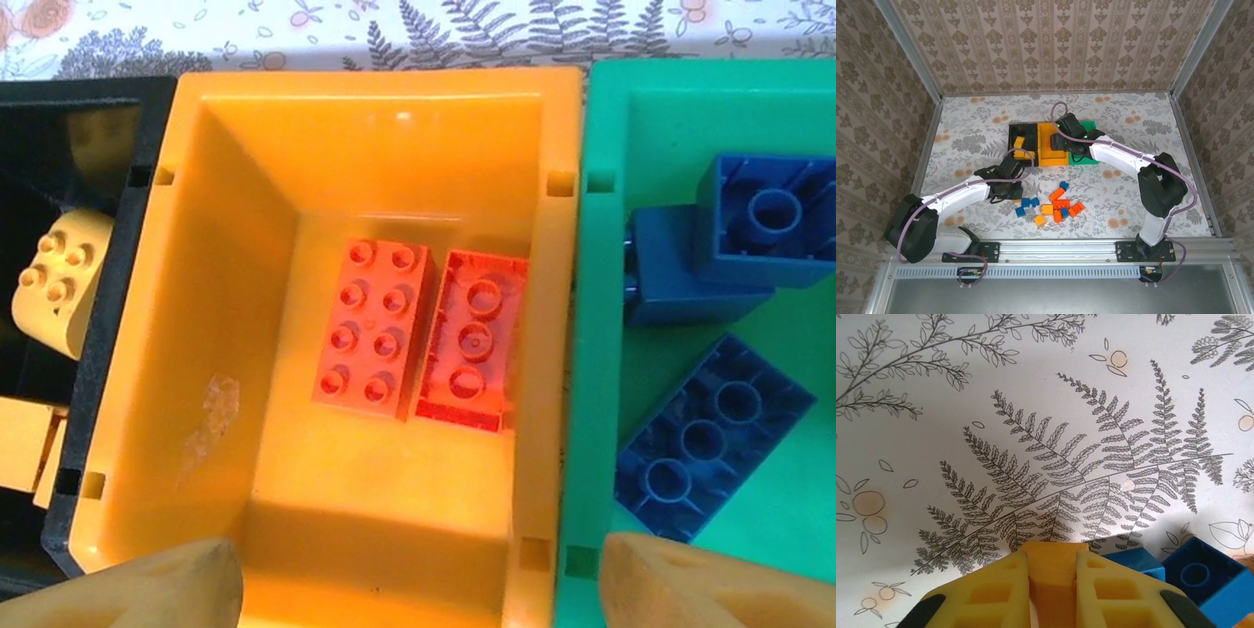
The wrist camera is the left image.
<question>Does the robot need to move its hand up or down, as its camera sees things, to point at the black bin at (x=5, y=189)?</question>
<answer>Up</answer>
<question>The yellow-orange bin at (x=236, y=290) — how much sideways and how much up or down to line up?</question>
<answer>Left by 2.4 in, then up by 0.3 in</answer>
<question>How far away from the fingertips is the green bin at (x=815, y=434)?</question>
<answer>6.3 in</answer>
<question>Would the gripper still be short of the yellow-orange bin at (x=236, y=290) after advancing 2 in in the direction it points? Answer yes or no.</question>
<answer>Yes</answer>
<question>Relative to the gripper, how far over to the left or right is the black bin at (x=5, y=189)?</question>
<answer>Left by 6.8 in</answer>
